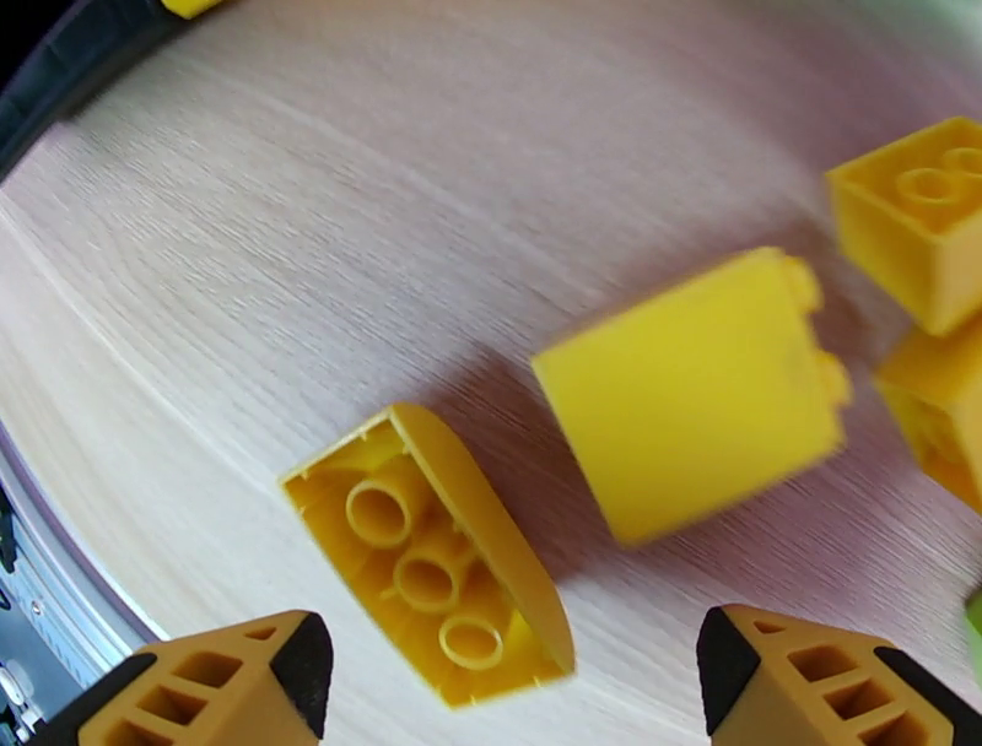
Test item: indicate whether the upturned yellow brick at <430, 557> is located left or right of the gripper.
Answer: left
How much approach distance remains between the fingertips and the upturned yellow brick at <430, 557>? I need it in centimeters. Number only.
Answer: 0.9
